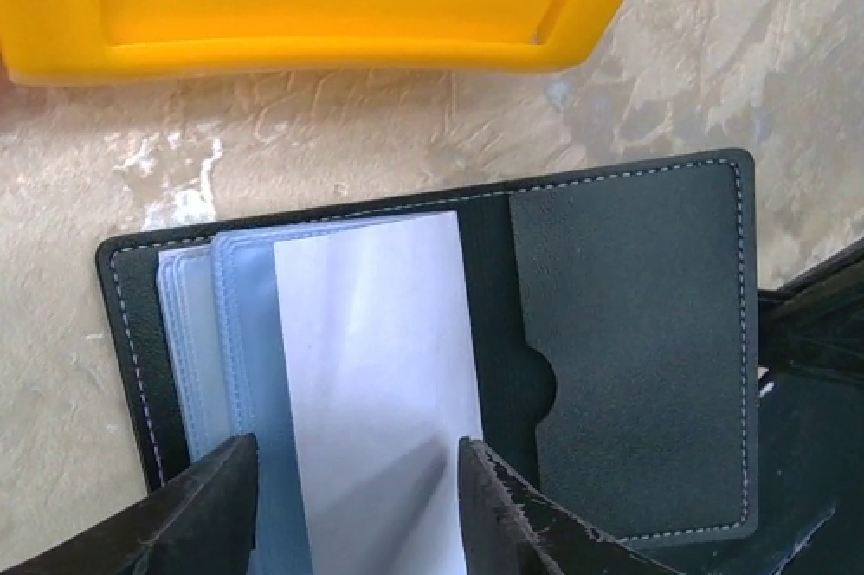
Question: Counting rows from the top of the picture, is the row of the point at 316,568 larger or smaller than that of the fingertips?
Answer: larger

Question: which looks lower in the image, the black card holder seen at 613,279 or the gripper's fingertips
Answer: the gripper's fingertips

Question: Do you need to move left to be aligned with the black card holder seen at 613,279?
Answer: no

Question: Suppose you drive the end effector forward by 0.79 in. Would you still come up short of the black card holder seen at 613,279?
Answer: yes

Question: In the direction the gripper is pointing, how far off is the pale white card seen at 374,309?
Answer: 0.021 m

